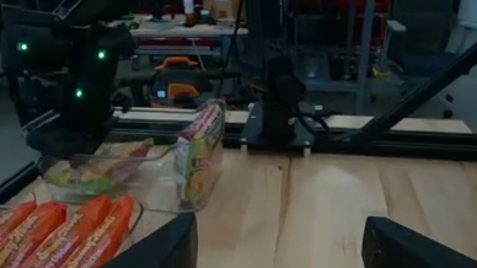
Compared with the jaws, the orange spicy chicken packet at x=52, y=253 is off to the left.
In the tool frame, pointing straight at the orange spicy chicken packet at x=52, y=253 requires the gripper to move down.
